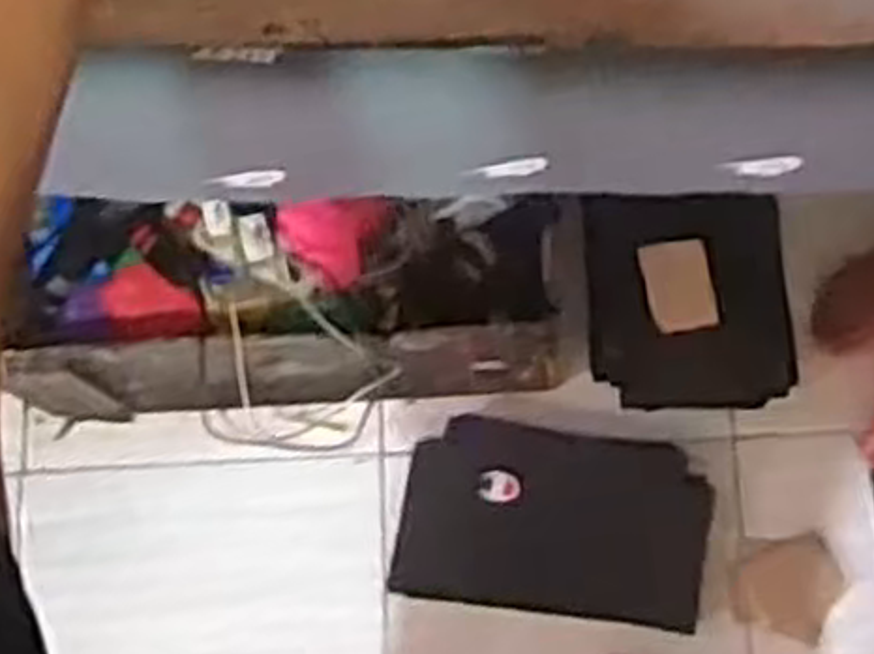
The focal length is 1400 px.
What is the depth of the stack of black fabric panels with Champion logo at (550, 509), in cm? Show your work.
Edges: (402, 499), (707, 544)
Actual size: about 33.4 cm
Size in pixels = sqrt((707 - 402)^2 + (544 - 499)^2) = 308 px
Depth = focal length * actual size / size in pixels = 1400 * 33.4 / 308 = 151.8 cm
